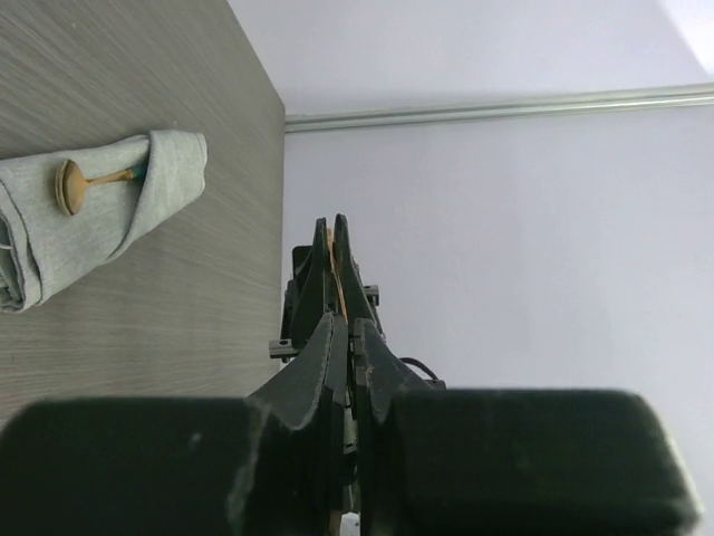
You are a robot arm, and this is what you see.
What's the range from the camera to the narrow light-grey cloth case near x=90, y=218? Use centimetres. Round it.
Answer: 34 cm
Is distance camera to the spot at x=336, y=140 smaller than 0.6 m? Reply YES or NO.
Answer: NO
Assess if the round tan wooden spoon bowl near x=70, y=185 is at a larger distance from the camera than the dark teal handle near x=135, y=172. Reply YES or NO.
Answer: NO
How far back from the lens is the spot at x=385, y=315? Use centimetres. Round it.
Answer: 89 cm
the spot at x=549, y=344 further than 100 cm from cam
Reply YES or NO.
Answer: NO
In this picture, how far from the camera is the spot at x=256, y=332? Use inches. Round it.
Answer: 29 in
